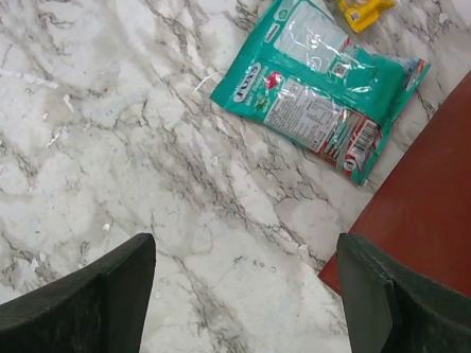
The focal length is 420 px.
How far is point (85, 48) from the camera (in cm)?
41.6
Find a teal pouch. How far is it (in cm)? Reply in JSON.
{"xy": [299, 78], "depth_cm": 39.2}
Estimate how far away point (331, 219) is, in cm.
41.8
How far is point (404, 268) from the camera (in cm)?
10.6
